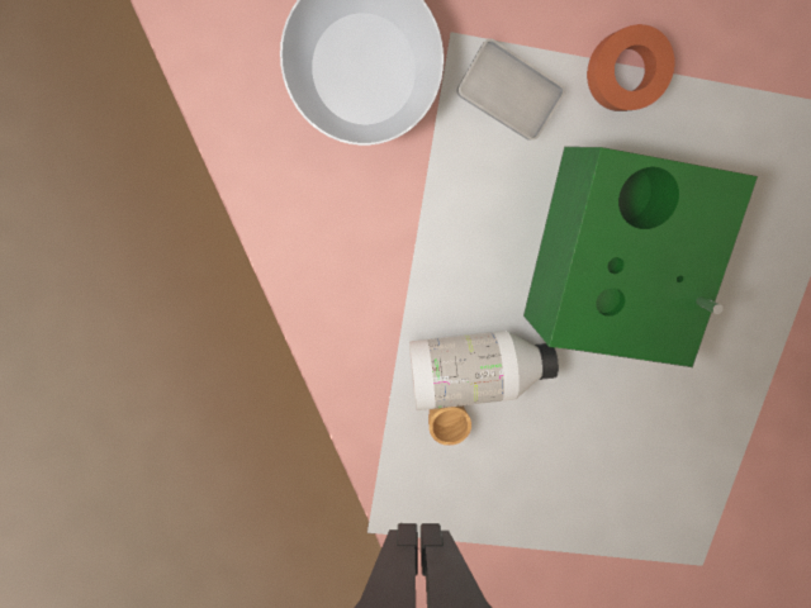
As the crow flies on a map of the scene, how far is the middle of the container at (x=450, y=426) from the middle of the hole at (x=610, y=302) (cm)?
16.6

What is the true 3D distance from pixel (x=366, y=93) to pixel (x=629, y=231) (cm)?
21.9

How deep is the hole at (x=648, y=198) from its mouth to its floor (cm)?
4.1

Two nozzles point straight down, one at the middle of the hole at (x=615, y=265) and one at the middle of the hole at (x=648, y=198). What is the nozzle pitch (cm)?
5.1

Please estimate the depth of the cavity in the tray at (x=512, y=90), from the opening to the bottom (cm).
0.8

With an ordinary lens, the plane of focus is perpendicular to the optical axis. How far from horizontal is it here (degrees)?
17

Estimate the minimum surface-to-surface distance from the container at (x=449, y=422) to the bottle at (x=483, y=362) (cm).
0.5

